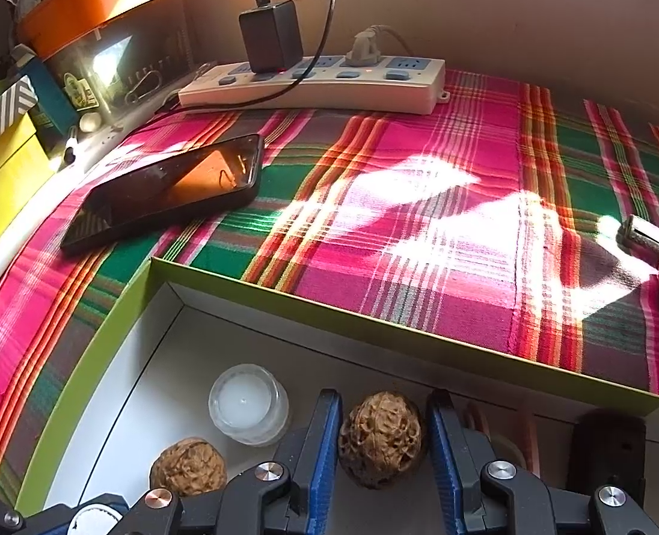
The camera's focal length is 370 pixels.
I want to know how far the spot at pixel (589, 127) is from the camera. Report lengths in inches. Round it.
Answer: Somewhere near 10 in.
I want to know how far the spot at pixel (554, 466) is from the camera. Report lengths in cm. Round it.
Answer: Somewhere near 10 cm.
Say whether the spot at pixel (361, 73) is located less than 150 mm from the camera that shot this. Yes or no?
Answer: No.
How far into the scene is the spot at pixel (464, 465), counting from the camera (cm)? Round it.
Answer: Somewhere near 7 cm.
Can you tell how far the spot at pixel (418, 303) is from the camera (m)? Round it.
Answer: Estimated at 0.15 m.
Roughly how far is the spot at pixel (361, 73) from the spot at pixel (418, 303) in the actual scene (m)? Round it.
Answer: About 0.22 m.
